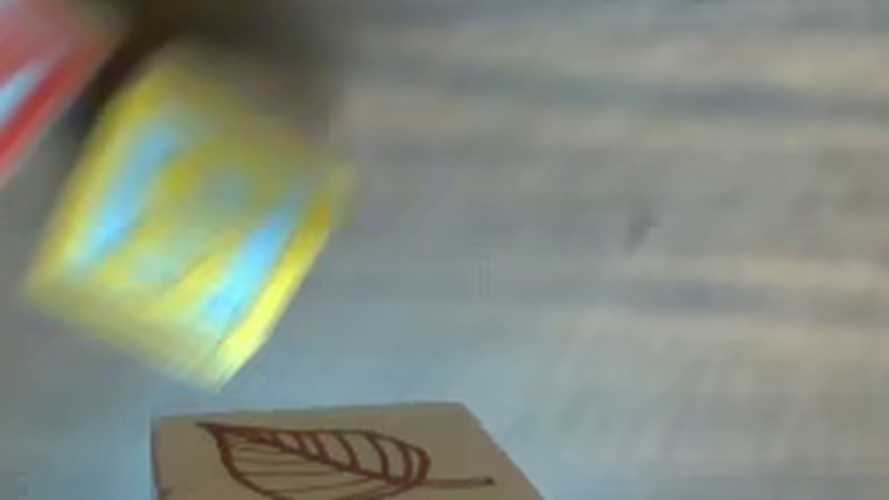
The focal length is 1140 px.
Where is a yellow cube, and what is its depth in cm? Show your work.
Location: (201, 211)
Endpoints: (85, 157), (295, 289)
Apparent size = sqrt((295 - 85)^2 + (289 - 157)^2) = 248 px
Physical size ≈ 3.0 cm
Depth = focal length * physical size / apparent size = 1140 * 3.0 / 248 = 13.8 cm
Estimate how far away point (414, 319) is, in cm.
17.9
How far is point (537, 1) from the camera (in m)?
0.16
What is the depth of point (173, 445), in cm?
10.1
